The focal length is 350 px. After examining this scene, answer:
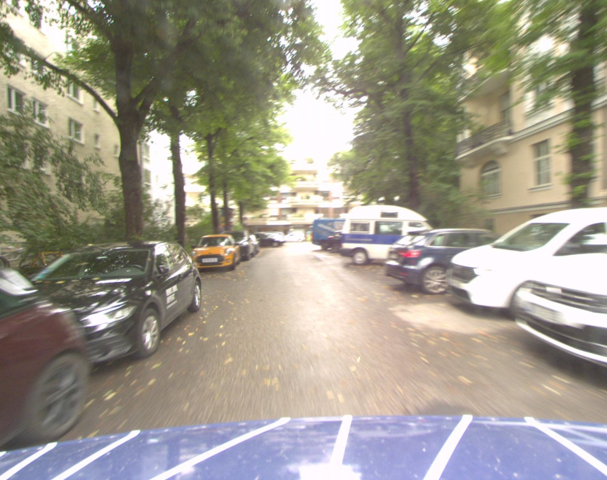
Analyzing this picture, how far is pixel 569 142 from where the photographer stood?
7.93 metres

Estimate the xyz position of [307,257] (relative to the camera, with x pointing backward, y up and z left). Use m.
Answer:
(-20.39, -1.00, -0.35)

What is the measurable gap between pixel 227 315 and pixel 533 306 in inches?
218

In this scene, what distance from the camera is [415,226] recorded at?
12.9 meters

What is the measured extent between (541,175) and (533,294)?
18.0 m

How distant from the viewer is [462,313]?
547 centimetres

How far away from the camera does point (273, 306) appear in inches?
309

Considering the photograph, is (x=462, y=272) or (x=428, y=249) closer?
(x=462, y=272)

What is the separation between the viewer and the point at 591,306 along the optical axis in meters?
2.88

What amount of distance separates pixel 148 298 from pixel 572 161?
32.1 feet

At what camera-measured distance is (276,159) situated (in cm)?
3587

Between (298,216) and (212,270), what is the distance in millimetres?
43112

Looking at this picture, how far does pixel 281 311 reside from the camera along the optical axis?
24.1ft

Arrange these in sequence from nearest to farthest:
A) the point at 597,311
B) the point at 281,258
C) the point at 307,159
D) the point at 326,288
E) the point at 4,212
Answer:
the point at 597,311 < the point at 4,212 < the point at 326,288 < the point at 281,258 < the point at 307,159

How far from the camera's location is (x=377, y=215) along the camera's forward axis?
44.7 feet

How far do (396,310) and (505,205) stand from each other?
17.3 meters

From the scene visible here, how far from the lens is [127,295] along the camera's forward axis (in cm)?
511

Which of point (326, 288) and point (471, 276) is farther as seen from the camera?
point (326, 288)

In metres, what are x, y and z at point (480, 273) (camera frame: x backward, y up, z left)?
(-5.30, -0.53, -2.82)

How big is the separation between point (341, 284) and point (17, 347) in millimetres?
8046

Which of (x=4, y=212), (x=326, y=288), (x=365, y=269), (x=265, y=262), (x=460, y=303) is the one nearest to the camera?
(x=460, y=303)

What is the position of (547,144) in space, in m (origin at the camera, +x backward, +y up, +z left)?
(-16.90, 4.95, -12.71)

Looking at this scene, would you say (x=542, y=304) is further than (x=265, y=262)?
No
